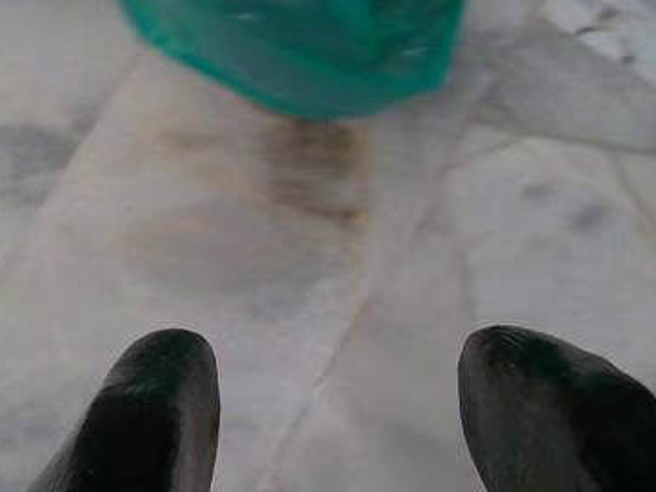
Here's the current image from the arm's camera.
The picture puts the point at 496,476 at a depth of 9.2 centimetres.
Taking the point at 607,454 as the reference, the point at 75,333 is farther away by 59.2 centimetres.
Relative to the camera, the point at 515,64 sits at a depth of 74.2 centimetres.
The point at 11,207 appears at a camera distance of 69.2 centimetres.
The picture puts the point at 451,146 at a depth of 71.5 centimetres.
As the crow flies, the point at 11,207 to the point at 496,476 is 68.7 centimetres.
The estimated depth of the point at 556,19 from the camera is 75.7 centimetres.
